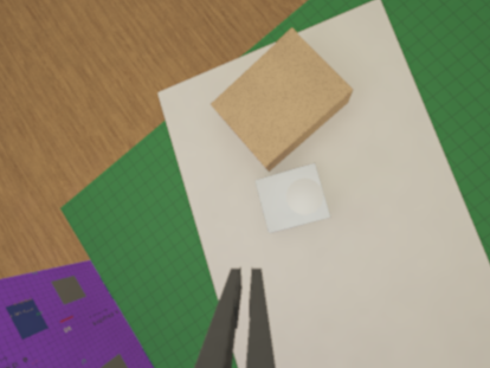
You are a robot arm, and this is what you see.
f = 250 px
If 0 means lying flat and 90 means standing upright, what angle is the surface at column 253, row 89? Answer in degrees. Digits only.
0

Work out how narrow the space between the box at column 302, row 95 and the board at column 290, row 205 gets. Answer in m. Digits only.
0.006

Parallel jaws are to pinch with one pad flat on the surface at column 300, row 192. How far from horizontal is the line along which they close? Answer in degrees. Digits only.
90

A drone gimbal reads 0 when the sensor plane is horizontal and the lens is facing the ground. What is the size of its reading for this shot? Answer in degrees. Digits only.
15

